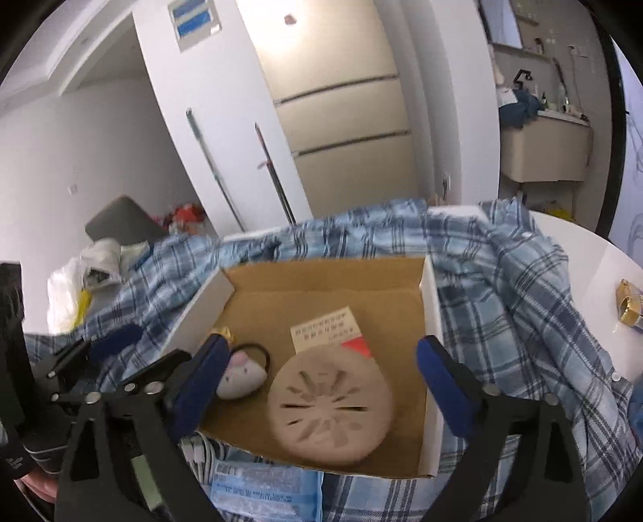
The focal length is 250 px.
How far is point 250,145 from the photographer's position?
1.417 meters

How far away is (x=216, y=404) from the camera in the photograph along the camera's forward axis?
0.185 metres

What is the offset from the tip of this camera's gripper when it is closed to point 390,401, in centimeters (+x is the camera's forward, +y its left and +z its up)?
(0.6, -4.3, -4.8)

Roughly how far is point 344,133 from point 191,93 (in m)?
1.154

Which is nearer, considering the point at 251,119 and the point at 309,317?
the point at 309,317

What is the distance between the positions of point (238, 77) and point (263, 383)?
1.628m

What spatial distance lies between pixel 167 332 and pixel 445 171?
4.879 feet

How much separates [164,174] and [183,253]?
3.018m

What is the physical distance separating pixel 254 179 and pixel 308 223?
1.375 meters

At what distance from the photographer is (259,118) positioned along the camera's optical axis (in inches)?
51.01

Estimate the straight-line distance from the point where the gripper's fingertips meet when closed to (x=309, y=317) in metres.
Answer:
0.118

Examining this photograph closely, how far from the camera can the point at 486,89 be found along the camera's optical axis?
0.704 metres

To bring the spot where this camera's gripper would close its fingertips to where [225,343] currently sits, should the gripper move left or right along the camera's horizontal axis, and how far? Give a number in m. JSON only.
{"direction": "left", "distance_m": 0.045}

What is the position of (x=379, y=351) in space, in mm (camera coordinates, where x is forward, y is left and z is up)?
(196, -50, -70)

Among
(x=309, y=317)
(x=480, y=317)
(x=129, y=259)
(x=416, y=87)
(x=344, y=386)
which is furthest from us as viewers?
(x=416, y=87)

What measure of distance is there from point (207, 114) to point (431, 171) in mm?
1537

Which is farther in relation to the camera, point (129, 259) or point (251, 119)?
point (251, 119)

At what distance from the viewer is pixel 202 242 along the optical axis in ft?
1.443

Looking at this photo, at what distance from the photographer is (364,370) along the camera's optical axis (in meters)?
0.147

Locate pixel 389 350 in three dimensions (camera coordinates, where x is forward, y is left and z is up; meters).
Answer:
(0.195, -0.058, -0.069)

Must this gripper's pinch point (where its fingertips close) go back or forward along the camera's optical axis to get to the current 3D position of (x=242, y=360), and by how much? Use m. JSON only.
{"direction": "forward", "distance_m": 0.062}

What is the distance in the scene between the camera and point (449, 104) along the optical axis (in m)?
0.863

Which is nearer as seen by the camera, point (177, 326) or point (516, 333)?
point (516, 333)

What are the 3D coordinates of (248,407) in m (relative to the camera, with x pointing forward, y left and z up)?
(0.179, 0.061, -0.118)

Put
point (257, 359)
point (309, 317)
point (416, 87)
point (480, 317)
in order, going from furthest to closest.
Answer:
point (416, 87) → point (309, 317) → point (257, 359) → point (480, 317)

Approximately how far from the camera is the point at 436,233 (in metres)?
0.274

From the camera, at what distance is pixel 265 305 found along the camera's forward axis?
276 millimetres
